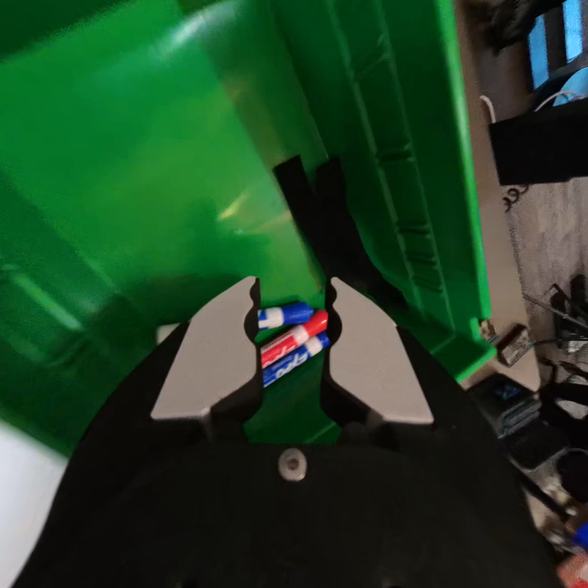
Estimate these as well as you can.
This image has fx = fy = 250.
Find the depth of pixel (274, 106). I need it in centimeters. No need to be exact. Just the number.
17
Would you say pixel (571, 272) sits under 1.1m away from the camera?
No.
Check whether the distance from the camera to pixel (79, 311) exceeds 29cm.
No.
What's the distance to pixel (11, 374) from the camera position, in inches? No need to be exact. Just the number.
4
